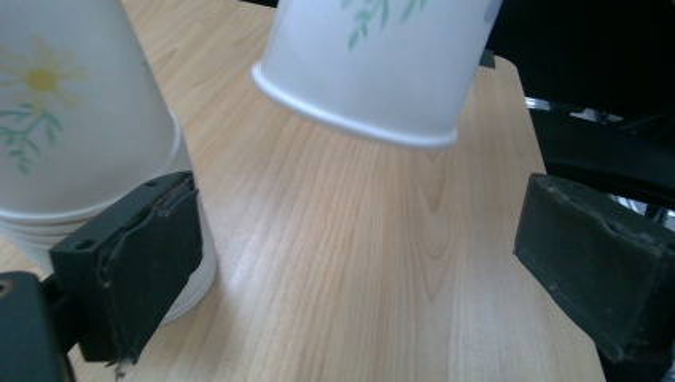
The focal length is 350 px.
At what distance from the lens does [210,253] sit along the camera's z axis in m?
0.197

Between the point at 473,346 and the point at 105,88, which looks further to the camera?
the point at 473,346

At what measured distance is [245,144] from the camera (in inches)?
11.12

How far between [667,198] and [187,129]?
0.447m

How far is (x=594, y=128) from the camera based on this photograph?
14.61 inches

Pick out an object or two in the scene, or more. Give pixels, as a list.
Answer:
- held cup (374, 66)

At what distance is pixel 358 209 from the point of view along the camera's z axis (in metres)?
0.253

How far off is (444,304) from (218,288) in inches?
5.34

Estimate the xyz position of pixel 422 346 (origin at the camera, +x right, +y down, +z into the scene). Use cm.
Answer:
(4.8, 8.7, 19.3)

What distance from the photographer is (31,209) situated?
0.345ft

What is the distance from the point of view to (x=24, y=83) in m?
0.084

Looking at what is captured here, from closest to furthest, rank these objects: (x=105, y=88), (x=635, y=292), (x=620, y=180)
(x=635, y=292) < (x=105, y=88) < (x=620, y=180)

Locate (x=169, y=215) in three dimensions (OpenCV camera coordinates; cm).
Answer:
(-3.7, 0.5, 7.7)

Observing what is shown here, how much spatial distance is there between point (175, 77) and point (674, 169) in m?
0.498

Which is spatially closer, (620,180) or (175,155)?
(175,155)

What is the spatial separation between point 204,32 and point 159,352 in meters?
0.349

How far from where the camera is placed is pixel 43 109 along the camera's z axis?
8.9 cm

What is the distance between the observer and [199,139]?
0.279 metres
